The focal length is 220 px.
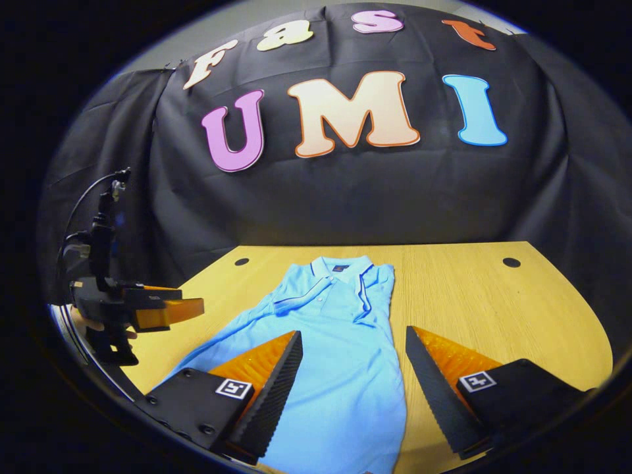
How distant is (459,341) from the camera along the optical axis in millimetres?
245

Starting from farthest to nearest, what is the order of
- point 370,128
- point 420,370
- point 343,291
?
point 370,128 → point 343,291 → point 420,370

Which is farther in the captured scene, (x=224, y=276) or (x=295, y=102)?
(x=224, y=276)

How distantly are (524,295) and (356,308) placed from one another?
382 millimetres

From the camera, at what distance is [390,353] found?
0.26 meters

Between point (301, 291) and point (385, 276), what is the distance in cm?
20.5

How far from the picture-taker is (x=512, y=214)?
0.45 meters

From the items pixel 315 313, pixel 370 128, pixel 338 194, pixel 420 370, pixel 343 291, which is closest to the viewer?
pixel 420 370

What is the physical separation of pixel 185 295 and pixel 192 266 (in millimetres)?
431

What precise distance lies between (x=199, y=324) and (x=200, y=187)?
593 mm

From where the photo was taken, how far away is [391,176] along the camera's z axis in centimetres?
55.5

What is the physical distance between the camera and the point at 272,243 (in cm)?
80.9

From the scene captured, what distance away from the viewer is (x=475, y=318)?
27.4 centimetres

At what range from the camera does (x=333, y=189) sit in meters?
0.63

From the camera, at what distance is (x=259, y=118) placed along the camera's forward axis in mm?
555

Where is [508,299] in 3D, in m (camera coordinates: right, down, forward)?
(0.390, 0.149, 0.278)

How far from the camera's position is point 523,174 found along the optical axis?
1.256 feet

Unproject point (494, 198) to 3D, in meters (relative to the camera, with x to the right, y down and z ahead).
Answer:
(0.534, -0.143, 0.461)

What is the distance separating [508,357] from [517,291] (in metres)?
0.20

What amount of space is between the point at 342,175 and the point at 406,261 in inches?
13.36

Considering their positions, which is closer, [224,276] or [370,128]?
[370,128]

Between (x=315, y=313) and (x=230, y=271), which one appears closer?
(x=315, y=313)

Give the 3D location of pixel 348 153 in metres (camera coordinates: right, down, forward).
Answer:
(0.086, -0.277, 0.561)
